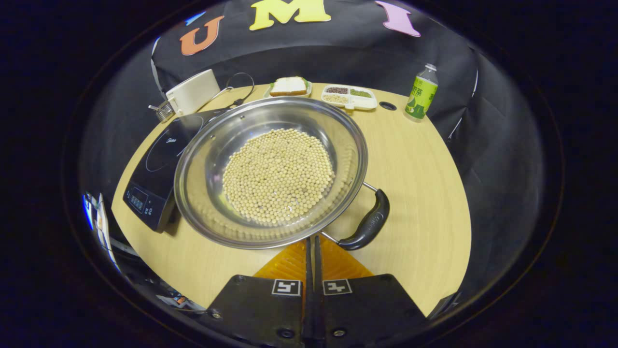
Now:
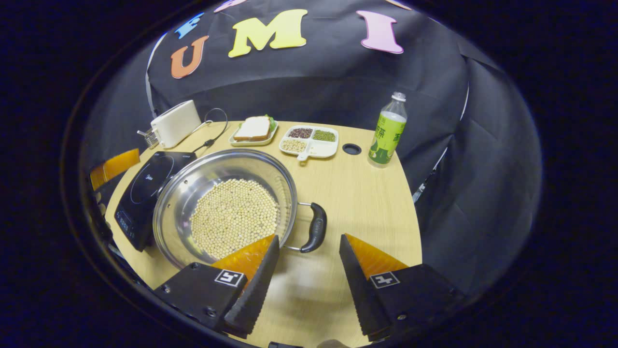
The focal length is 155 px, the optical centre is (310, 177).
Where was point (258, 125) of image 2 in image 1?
[293, 83]
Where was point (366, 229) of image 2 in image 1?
[422, 169]
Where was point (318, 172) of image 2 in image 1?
[365, 121]
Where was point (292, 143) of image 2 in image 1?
[333, 97]
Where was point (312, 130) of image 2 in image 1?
[347, 89]
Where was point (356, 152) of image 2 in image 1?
[392, 108]
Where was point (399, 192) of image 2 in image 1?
[437, 143]
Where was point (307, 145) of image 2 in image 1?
[348, 99]
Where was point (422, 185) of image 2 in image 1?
hidden
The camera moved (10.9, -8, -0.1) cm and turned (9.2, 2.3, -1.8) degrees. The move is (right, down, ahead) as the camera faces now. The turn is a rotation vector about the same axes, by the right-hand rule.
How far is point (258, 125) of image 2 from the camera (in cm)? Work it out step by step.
Same point in image 1: (293, 83)
Lens distortion: too large to triangulate
Depth by eye ≈ 46.1 cm
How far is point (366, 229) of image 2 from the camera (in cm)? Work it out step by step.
Same point in image 1: (422, 169)
Lens distortion: too large to triangulate
Depth by eye ≈ 25.8 cm
